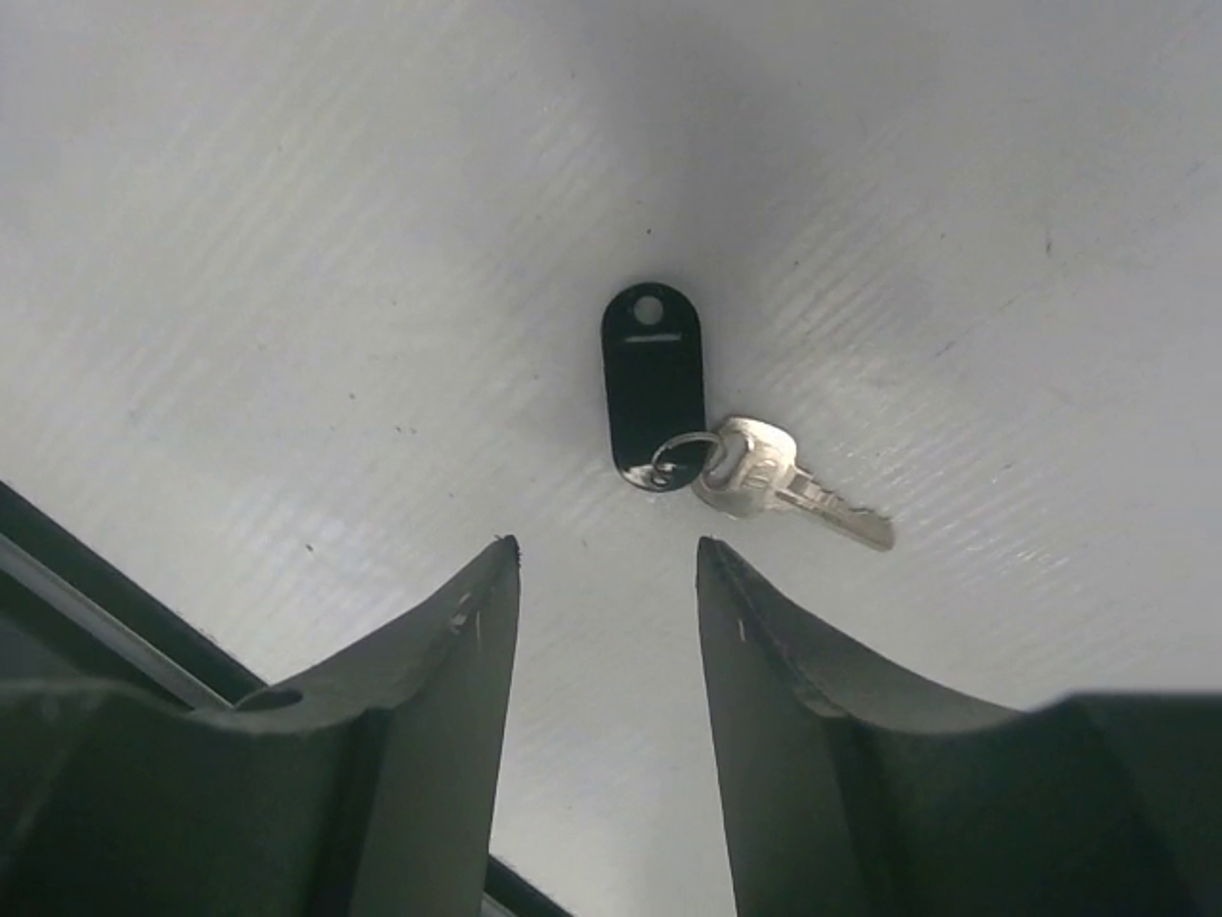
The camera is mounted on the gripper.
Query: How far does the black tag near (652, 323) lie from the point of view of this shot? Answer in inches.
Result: The camera is 6.3 inches from the black tag near (652, 323).
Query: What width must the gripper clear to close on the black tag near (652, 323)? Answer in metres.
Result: Approximately 0.021 metres.
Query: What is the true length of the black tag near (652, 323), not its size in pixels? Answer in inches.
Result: Around 1.9 inches long.
